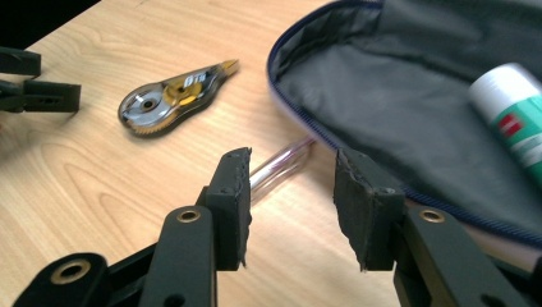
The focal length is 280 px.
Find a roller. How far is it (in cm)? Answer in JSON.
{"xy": [169, 96], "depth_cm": 20.9}
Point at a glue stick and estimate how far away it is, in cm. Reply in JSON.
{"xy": [515, 111], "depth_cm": 13.6}
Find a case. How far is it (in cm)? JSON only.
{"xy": [384, 96], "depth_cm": 18.3}
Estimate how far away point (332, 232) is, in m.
0.147
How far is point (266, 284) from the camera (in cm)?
13.8
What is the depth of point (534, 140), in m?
0.128
